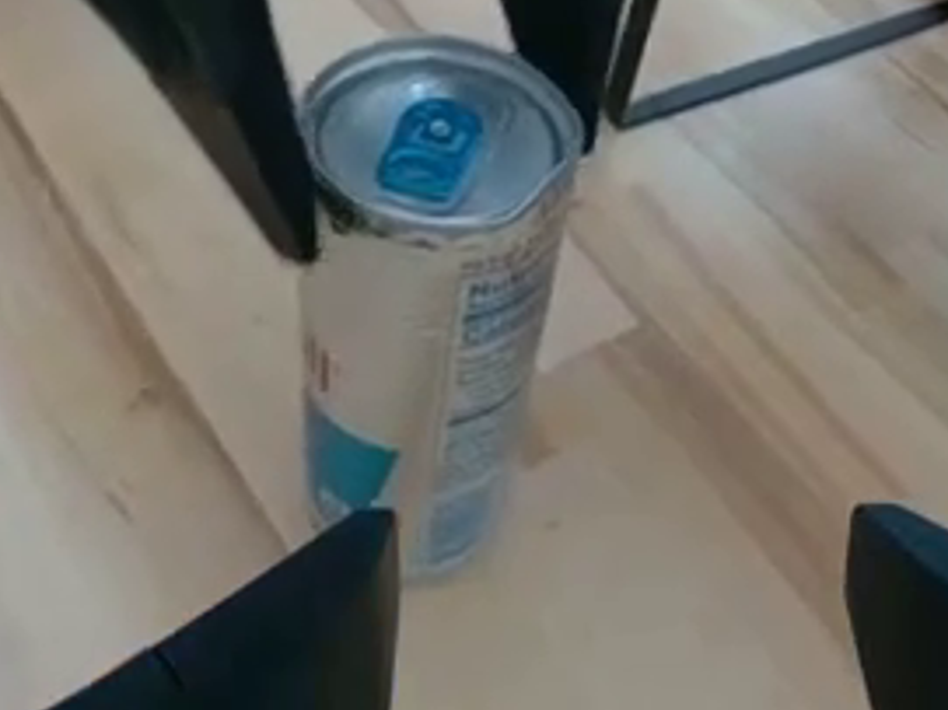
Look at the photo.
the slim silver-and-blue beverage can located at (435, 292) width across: 4.7cm
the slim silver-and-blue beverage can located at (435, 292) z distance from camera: 20.5cm
